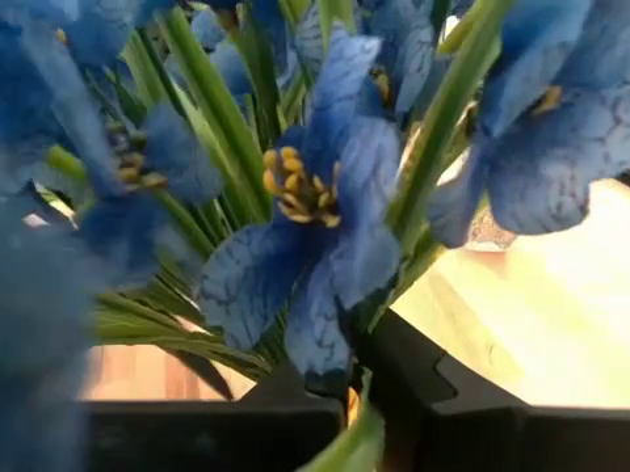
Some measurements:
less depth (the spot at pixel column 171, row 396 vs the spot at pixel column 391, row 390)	the spot at pixel column 391, row 390
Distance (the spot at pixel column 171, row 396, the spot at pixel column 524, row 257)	345 millimeters
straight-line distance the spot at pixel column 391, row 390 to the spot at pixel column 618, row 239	473 millimeters
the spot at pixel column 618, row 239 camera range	436 millimeters
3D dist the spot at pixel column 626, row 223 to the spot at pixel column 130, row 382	514 millimeters
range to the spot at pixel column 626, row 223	455 millimeters
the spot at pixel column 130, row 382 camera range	320 millimeters
